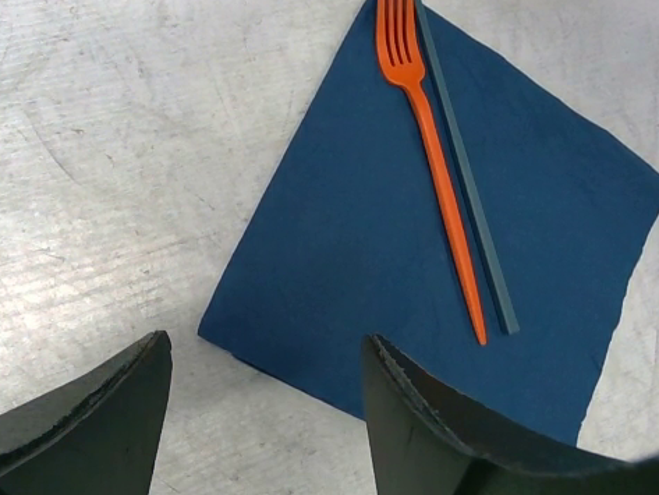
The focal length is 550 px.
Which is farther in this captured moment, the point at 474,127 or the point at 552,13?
the point at 552,13

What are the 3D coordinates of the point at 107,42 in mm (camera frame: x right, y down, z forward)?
(-96, -88, 234)

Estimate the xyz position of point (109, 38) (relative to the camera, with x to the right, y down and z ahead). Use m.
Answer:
(-0.095, -0.090, 0.234)

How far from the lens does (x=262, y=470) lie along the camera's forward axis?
0.769 ft

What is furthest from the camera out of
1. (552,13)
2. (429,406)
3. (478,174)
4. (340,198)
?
(552,13)

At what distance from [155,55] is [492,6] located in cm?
17.9

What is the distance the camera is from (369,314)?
258 mm

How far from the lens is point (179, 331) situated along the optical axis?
0.230 m

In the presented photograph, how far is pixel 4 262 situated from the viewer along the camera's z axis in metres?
0.210

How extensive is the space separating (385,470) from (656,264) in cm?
27.1

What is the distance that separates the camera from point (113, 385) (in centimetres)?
9.8

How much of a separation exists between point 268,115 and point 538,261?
157 mm

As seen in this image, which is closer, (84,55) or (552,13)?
(84,55)

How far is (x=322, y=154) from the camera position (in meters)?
0.260

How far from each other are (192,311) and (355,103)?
0.125 metres

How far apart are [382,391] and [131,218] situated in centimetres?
15.3

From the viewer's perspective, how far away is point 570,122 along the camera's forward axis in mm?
310

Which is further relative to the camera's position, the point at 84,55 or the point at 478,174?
the point at 478,174

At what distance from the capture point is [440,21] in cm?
29.0

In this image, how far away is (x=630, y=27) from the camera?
0.334 metres

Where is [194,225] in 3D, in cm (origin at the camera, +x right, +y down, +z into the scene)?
(-5.9, -1.0, 23.7)

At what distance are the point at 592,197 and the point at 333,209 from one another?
0.149 m

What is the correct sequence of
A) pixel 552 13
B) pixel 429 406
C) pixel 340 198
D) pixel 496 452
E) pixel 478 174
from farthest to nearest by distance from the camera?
1. pixel 552 13
2. pixel 478 174
3. pixel 340 198
4. pixel 429 406
5. pixel 496 452
